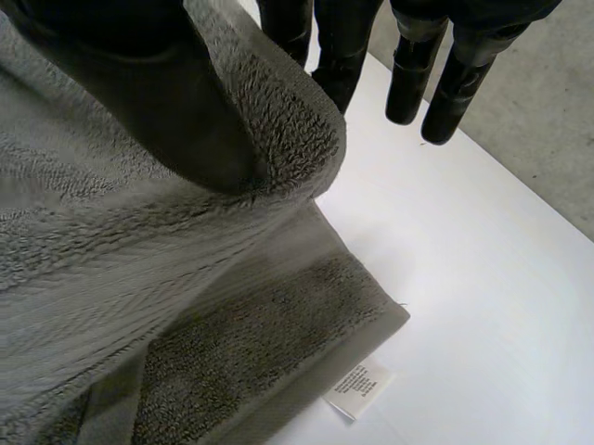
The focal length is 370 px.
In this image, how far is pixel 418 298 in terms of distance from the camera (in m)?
0.36

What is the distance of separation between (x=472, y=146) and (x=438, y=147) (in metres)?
0.10

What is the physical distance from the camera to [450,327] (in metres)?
0.34

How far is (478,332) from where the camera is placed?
34.7cm

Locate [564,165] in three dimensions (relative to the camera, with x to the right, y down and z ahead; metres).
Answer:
(0.426, -0.085, 0.569)

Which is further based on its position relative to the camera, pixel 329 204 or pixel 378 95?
pixel 378 95

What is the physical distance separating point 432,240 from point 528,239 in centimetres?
18.2

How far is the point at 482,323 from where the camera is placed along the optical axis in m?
0.36

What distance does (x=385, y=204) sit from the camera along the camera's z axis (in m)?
0.42

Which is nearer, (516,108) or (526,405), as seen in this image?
(526,405)

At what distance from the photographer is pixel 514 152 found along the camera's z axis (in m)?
0.61

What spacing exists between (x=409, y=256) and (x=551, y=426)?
187mm

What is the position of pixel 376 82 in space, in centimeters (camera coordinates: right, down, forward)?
(14.3, -23.8, 63.2)

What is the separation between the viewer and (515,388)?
0.32 metres

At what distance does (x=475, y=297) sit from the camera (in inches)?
14.97

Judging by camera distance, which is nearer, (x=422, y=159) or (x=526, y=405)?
(x=526, y=405)

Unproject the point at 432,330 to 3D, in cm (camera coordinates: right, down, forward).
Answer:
(12.8, 10.2, 33.4)

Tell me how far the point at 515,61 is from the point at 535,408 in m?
0.50

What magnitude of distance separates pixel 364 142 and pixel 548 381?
33.1 centimetres

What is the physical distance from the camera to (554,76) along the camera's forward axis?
1.783 ft

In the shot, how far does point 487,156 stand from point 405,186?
25.8 centimetres
